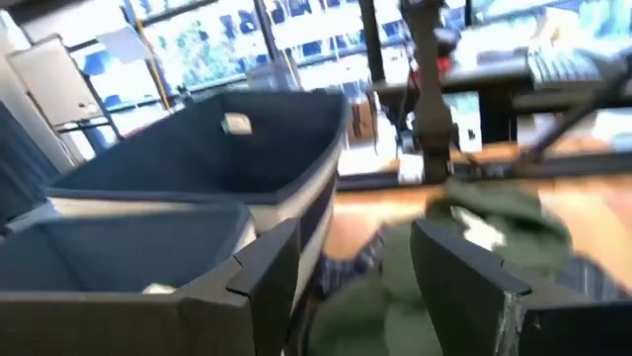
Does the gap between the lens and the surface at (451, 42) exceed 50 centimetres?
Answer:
Yes
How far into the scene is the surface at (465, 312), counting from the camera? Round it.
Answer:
7 centimetres
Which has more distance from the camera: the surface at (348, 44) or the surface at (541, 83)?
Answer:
The surface at (348, 44)
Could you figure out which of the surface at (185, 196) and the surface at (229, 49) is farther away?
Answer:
The surface at (229, 49)
